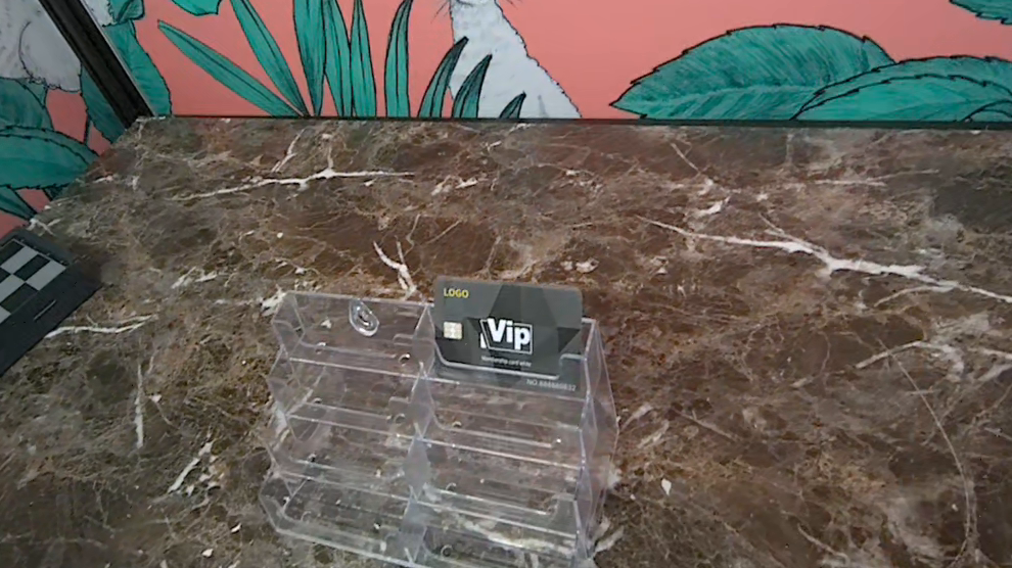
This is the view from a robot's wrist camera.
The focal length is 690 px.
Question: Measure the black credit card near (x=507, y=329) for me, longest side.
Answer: 85 mm

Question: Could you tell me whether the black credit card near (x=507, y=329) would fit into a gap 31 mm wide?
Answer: no

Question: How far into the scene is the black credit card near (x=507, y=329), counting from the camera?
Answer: 374 mm

